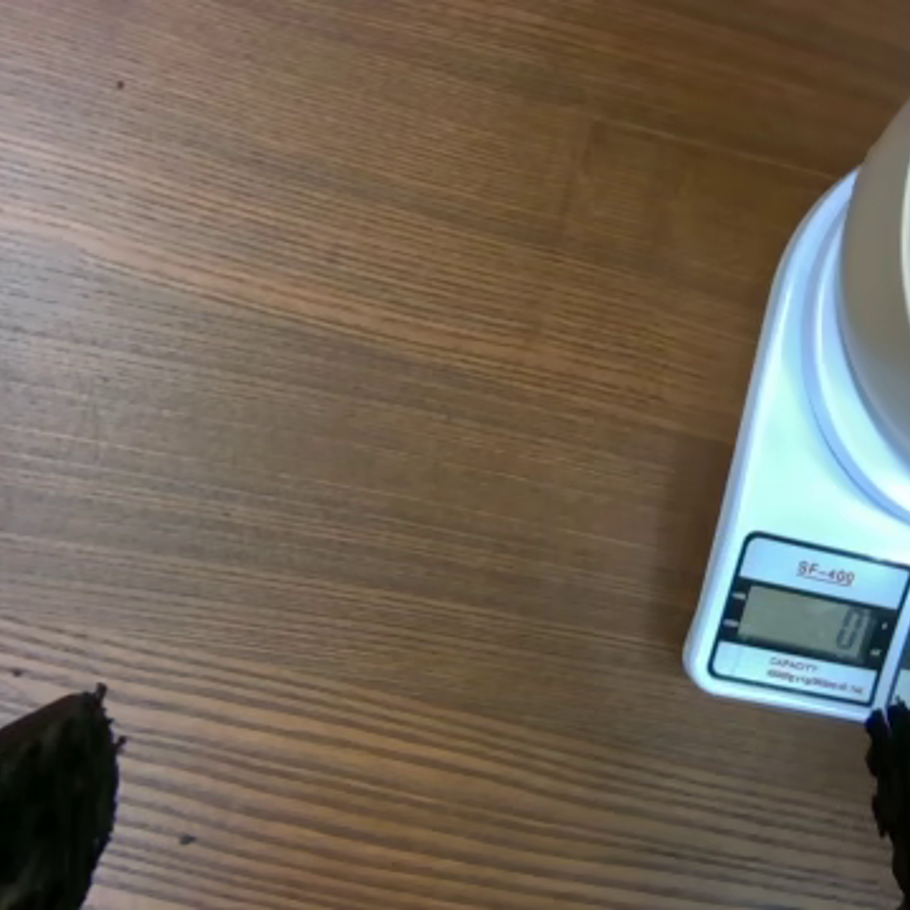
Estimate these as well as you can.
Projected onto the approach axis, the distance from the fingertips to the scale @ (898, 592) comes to 177 millimeters.
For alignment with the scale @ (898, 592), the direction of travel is right.
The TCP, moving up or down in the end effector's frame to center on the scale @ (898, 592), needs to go 104 millimeters down.
